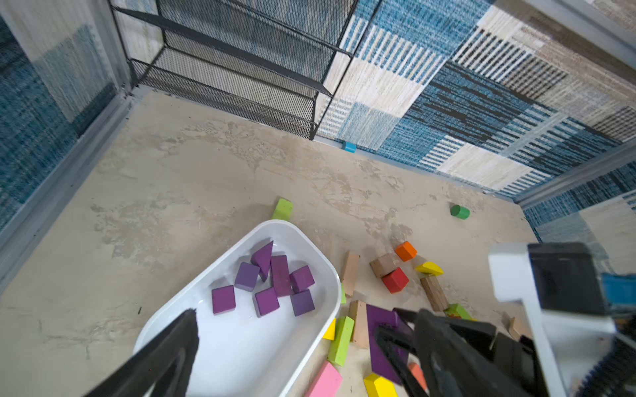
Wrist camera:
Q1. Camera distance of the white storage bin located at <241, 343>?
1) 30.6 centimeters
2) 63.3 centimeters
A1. 1) 30.6 centimeters

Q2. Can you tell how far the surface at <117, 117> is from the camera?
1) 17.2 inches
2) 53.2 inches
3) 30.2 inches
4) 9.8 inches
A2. 1) 17.2 inches

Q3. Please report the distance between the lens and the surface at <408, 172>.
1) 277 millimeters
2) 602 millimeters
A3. 2) 602 millimeters

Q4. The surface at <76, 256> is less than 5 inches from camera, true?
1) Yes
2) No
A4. 2) No

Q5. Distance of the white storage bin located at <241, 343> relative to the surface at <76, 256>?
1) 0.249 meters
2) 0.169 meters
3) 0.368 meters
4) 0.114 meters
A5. 1) 0.249 meters

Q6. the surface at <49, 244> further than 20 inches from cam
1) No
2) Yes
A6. 1) No

